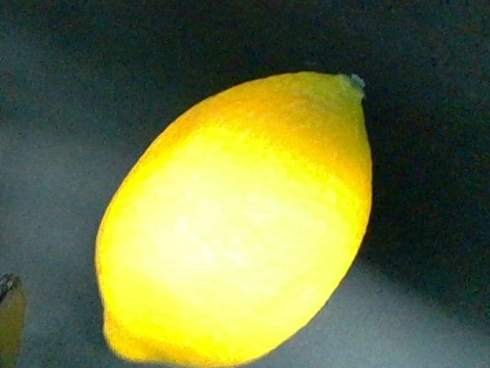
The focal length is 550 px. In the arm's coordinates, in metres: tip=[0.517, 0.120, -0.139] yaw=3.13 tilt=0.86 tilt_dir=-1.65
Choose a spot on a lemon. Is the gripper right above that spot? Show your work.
Lemon: pixel (238, 223)
Where the gripper would land: (238, 307)
Gap right in the picture ≈ -0.001 m
Gap up in the picture ≈ 0.018 m
Picture right, in the arm's axes = (cos(yaw), sin(yaw)) = (cos(3.13), sin(3.13)) = (-1.000, 0.012)
Picture up, in the arm's axes = (-sin(yaw), cos(yaw)) = (-0.012, -1.000)
Move = gap right * picture right + gap up * picture up = -0.001 * (-1.000, 0.012) + 0.018 * (-0.012, -1.000) = (0.001, -0.018) m
Target = tip + move = (0.517, 0.120) + (0.001, -0.018) = (0.518, 0.102) m
Distance to move = sqrt(0.001^2 + (-0.018)^2) = 0.018 m
Lined up (within 0.02 m)? 0.018 < 0.02, so yes
